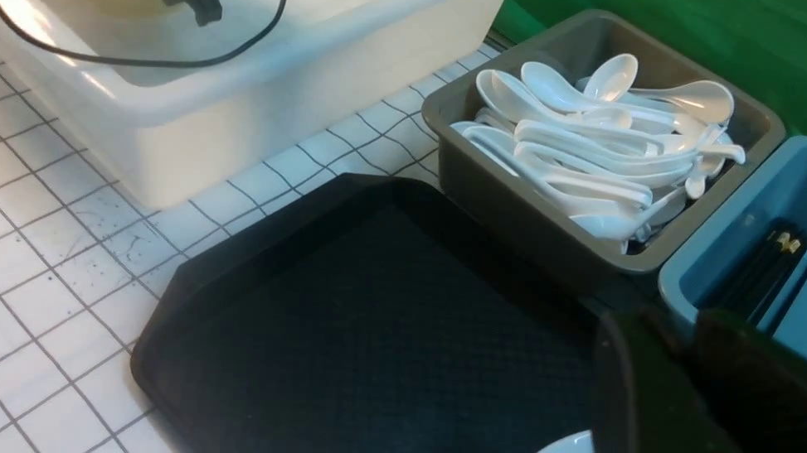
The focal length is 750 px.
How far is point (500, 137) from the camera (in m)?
0.634
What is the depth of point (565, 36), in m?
0.742
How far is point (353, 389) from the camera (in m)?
0.537
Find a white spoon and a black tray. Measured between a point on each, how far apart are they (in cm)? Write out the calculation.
White spoon: at (613, 79), depth ≈ 72.8 cm
Black tray: at (358, 334), depth ≈ 57.0 cm
Difference in the image plane ≈ 31.9 cm
Depth difference = 72.8 - 57.0 = 15.8 cm
Total distance = √(difference in the image plane² + depth difference²) = √(31.9² + 15.8²) = 35.6 cm
